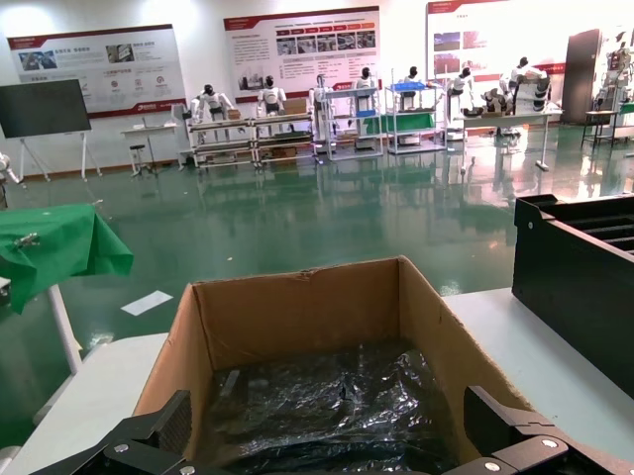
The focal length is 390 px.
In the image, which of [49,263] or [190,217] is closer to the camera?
[49,263]

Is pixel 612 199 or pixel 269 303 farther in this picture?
pixel 612 199

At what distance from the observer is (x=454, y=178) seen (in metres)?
4.787

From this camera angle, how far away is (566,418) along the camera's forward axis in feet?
1.305

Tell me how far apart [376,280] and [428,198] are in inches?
152.33

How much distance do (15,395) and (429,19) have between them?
7321mm

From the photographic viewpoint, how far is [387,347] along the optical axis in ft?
1.539

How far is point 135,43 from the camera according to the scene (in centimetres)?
622.6

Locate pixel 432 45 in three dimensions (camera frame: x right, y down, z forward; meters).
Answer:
(2.046, -3.311, 6.696)

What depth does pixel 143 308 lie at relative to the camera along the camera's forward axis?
236.0cm

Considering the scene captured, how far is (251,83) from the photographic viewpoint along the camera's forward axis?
22.619 ft

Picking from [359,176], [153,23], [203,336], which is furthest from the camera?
[153,23]

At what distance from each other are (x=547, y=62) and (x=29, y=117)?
8.141 m

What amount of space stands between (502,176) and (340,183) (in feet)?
6.490

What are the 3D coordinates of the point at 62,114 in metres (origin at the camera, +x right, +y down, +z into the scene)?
(-3.407, -1.645, 5.210)

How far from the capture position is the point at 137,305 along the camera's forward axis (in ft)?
7.898

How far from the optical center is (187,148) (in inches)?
263.41

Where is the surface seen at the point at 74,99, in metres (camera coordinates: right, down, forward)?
(-3.247, -1.847, 5.211)

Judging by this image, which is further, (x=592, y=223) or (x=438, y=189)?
(x=438, y=189)

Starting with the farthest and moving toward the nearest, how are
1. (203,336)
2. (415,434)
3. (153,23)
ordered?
(153,23) > (203,336) > (415,434)

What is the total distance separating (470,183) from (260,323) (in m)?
4.548

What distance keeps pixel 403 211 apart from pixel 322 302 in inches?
136.34

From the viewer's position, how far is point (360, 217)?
3700 mm
